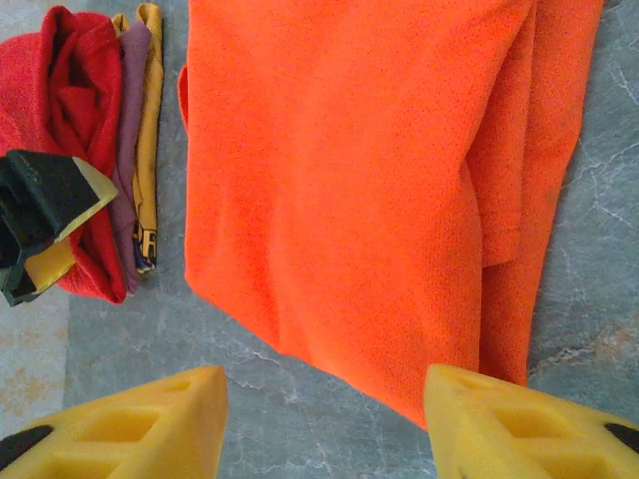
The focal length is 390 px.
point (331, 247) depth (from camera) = 15 cm
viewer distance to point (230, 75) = 19 cm
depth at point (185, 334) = 30 cm
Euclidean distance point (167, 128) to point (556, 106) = 29 cm
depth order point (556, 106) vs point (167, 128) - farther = point (167, 128)
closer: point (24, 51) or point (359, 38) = point (359, 38)
